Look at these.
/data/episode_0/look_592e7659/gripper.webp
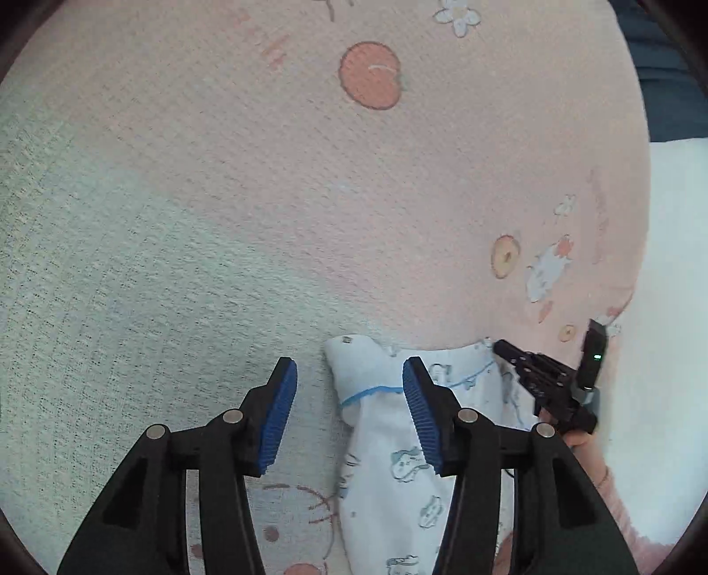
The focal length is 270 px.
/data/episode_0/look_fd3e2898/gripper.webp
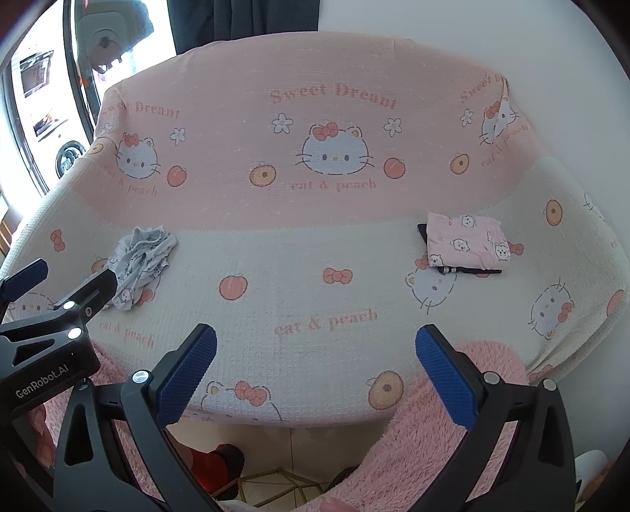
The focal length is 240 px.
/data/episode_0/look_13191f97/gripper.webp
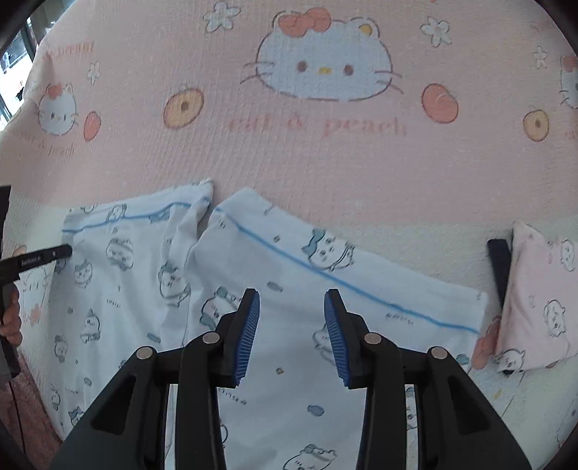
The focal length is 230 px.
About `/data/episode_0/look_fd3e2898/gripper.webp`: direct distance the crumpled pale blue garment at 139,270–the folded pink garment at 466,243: 73.6 centimeters
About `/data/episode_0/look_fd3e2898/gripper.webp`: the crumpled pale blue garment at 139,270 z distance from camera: 43.8 centimeters
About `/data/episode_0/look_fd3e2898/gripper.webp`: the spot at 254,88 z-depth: 48.9 centimeters
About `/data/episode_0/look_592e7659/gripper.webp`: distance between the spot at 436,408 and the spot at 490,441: 2.6 centimeters
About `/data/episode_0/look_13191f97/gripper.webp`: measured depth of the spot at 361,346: 7.5 centimeters
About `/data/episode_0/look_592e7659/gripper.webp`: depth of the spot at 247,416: 7.3 centimeters
